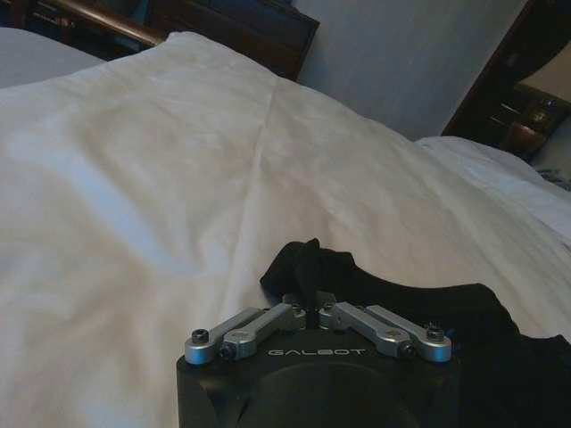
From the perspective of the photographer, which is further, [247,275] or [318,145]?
[318,145]

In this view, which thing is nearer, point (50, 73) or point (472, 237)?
point (472, 237)

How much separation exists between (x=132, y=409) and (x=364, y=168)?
0.566 m

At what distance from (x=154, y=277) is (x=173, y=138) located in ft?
0.761

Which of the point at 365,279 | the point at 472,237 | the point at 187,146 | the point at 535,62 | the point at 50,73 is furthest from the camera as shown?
the point at 535,62

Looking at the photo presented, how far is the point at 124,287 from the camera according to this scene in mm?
212

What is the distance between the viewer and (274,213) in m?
0.347

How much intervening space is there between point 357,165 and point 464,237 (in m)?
0.218

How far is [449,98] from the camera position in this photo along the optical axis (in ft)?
10.760

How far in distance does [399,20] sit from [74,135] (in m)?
3.256

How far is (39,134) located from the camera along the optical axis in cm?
30.8

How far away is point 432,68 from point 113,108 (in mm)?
3333

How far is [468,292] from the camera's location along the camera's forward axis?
0.320m

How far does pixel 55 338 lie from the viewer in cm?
16.5

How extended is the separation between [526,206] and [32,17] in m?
1.611

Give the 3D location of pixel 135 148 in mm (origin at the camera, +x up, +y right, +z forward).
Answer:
(71, -154, 354)

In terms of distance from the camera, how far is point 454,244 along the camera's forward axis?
0.510 meters

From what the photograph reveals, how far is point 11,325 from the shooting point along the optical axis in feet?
0.530

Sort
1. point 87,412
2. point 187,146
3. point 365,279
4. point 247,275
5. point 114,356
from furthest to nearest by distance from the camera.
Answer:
point 187,146
point 365,279
point 247,275
point 114,356
point 87,412

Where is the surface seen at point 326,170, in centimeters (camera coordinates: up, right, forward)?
(7.4, 6.0, 54.7)

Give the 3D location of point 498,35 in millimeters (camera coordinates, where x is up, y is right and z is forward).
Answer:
(1591, 1827, 3031)

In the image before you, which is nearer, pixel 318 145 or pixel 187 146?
pixel 187 146

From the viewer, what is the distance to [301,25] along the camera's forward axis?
8.203 feet
